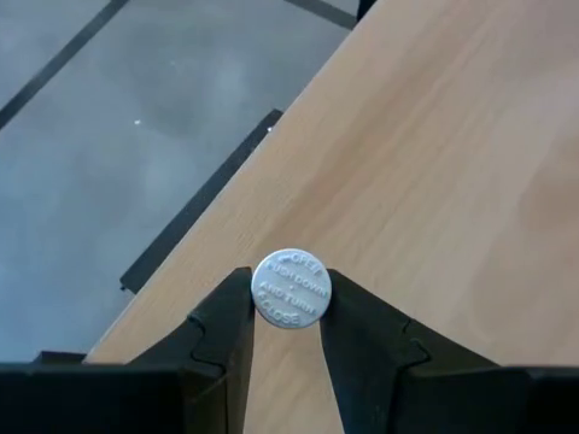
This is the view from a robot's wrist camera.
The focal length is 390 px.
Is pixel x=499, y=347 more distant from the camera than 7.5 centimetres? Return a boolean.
True
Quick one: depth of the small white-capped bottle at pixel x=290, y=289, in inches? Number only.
3.7
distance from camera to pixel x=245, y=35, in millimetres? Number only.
1508
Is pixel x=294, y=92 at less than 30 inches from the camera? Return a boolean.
False
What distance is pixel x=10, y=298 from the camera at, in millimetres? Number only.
1168
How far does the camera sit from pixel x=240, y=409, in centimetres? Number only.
7.8
